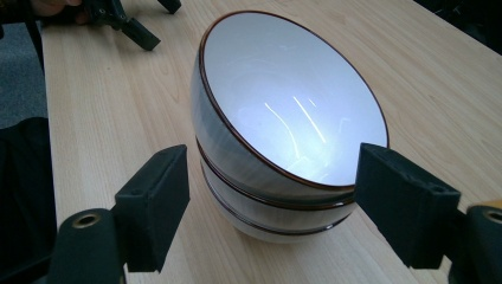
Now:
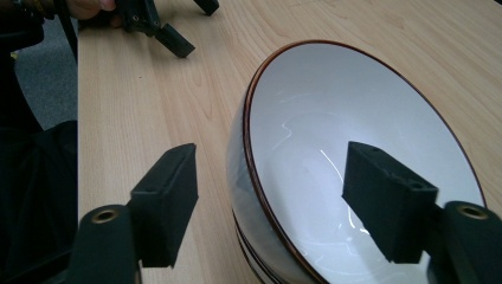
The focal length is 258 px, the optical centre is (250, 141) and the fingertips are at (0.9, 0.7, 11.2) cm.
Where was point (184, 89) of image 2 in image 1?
[151, 77]
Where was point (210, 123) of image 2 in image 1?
[177, 105]
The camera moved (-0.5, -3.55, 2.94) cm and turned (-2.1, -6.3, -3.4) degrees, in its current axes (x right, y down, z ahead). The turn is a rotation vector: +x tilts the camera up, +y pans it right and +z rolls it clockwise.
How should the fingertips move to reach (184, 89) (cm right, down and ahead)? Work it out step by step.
Match in image 1: (151, 77)
Lens distortion: small
Corrected for the turn = (151, 77) rotated by (2.1, 6.3, 3.4) degrees = (186, 64)
Parallax in y = 64 − 89 = -25 px
Pixels from centre = 64 − 141 = -77 px
Depth = (focal length × move down − pixels from centre × move ahead) ÷ parallax = (258 × (-3.55) − (-77) × 2.94) ÷ (-25) = (-915.9 − (-226.38)) ÷ (-25) = -689.52 ÷ (-25) = 27.6 cm
Right of the camera = (x − centre x) × depth ÷ focal length = (184 − 250) × 27.6 ÷ 258 = -7.1 cm
Down from the camera = (y − centre y) × depth ÷ focal length = (89 − 141) × 27.6 ÷ 258 = -5.6 cm
Offset = (right, down, depth) − fingertips = (-7.1, -5.6, 27.6) − (0.9, 0.7, 11.2) = (-8.0, -6.3, 16.4) cm
Between the fingers? no
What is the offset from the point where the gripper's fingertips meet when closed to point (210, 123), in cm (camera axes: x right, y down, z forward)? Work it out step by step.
Match in image 1: (177, 105)
Lens distortion: small
Corrected for the turn = (177, 105) rotated by (2.1, 6.3, 3.4) degrees = (209, 93)
Parallax in y = 93 − 123 = -30 px
Pixels from centre = 93 − 141 = -48 px
Depth = (focal length × move down − pixels from centre × move ahead) ÷ parallax = (258 × (-3.55) − (-48) × 2.94) ÷ (-30) = (-915.9 − (-141.12)) ÷ (-30) = -774.78 ÷ (-30) = 25.8 cm
Right of the camera = (x − centre x) × depth ÷ focal length = (210 − 250) × 25.8 ÷ 258 = -4.0 cm
Down from the camera = (y − centre y) × depth ÷ focal length = (123 − 141) × 25.8 ÷ 258 = -1.8 cm
Offset = (right, down, depth) − fingertips = (-4.0, -1.8, 25.8) − (0.9, 0.7, 11.2) = (-4.9, -2.5, 14.6) cm
Between the fingers? no
